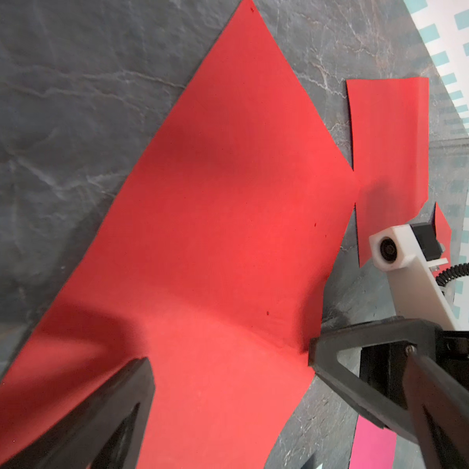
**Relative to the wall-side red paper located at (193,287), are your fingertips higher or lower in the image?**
lower

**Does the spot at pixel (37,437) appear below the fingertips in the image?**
yes

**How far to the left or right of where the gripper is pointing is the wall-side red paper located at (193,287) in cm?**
left by 3.7 cm

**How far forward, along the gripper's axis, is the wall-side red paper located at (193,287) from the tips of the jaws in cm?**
~3.3 cm

